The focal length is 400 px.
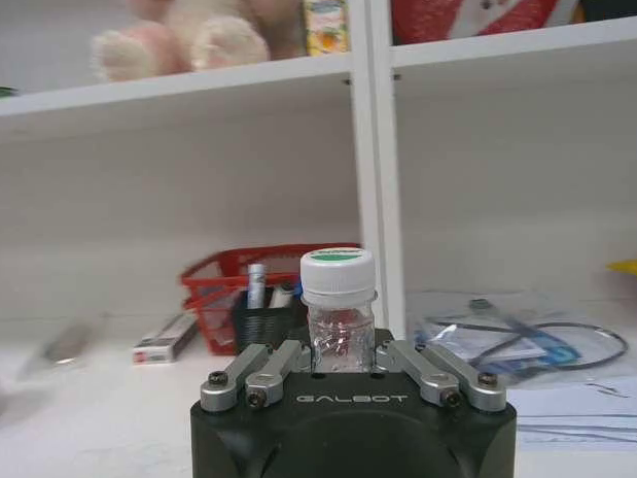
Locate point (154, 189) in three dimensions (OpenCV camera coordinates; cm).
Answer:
(-27.9, -8.5, 68.6)

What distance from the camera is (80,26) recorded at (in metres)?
0.65

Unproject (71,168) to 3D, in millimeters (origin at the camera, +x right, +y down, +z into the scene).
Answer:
(-431, -123, 699)

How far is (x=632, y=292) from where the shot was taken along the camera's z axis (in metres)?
0.61

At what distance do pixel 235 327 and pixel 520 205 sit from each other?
1.511 feet

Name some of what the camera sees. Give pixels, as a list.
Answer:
- small white-capped bottle [337, 314]

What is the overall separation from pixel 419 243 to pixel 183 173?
0.40 meters

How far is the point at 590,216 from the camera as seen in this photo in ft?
1.96

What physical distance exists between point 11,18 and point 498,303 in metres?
0.89

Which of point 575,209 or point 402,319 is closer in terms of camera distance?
point 402,319

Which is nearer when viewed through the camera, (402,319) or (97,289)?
(402,319)

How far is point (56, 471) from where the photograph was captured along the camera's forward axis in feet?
1.15

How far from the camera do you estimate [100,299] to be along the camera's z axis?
2.437 feet

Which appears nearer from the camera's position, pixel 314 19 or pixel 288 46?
pixel 314 19

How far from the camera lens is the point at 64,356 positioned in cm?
56.6

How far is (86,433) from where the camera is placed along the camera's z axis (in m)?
0.40

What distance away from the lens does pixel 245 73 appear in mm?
394

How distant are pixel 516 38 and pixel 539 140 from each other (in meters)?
0.28
